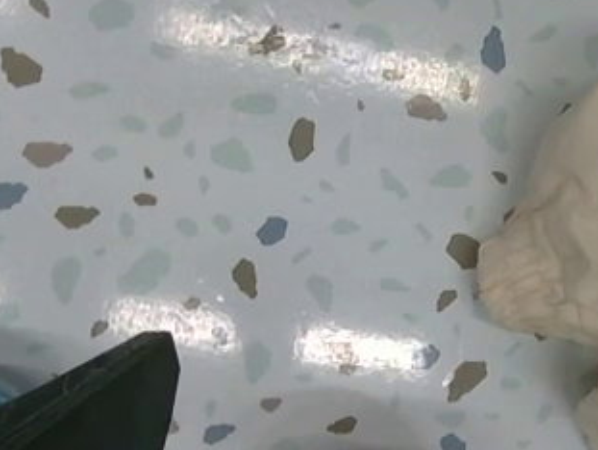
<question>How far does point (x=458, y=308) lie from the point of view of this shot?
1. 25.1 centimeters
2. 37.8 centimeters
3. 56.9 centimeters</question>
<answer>2. 37.8 centimeters</answer>
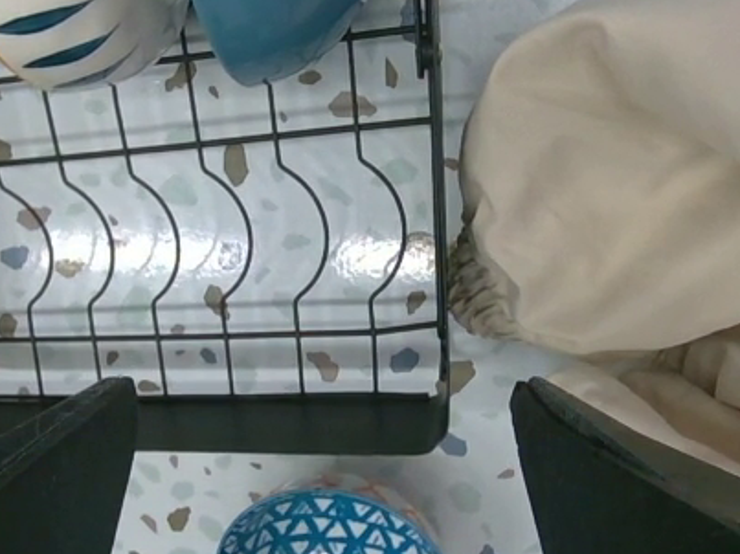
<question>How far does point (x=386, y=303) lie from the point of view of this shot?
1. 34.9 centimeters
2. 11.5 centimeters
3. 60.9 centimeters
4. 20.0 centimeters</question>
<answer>1. 34.9 centimeters</answer>
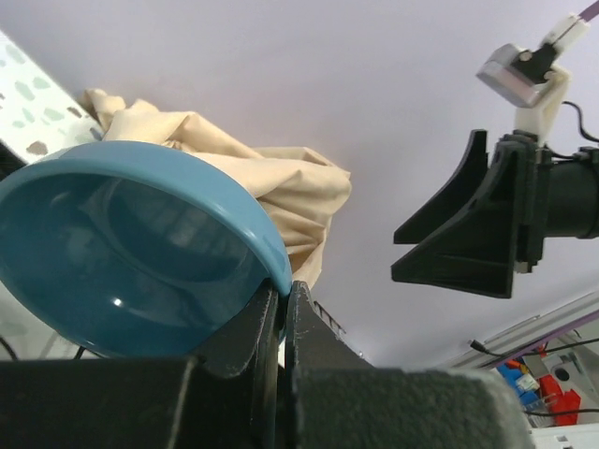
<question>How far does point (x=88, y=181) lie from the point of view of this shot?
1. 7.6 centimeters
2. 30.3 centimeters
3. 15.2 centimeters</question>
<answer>3. 15.2 centimeters</answer>
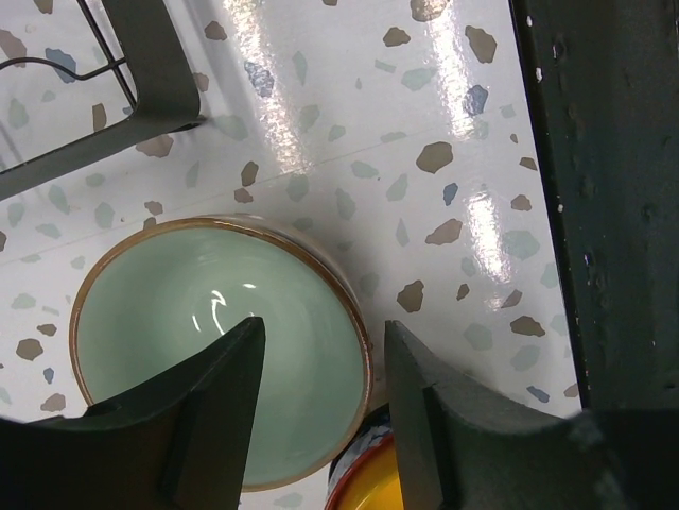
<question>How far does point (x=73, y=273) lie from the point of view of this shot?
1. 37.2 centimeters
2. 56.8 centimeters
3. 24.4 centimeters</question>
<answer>3. 24.4 centimeters</answer>
